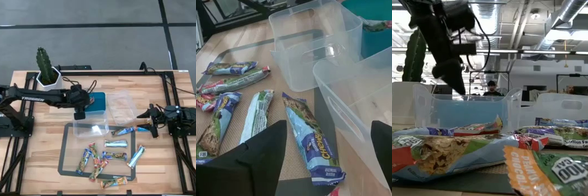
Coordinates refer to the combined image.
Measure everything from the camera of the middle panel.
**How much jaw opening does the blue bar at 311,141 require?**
1.2 inches.

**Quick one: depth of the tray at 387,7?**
15.9 inches.

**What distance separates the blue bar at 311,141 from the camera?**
7.5 inches.

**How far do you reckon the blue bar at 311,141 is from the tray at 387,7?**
14.3 inches.

